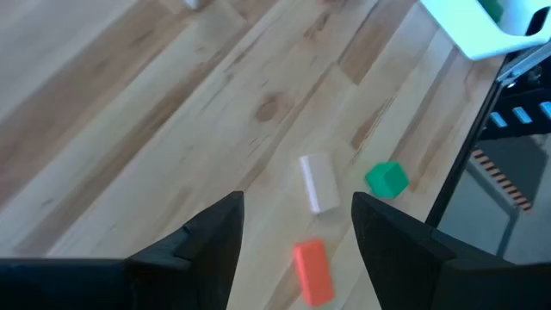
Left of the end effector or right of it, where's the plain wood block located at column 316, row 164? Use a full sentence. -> To bring the tool in line with the plain wood block located at column 316, row 164, nudge it right.
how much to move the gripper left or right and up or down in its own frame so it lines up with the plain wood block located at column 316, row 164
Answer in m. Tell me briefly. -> Move 0.031 meters right and 0.053 meters down.
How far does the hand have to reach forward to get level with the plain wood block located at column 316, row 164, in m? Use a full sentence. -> Depth-wise, along the approach, the plain wood block located at column 316, row 164 lies in front of the fingers by 0.181 meters.
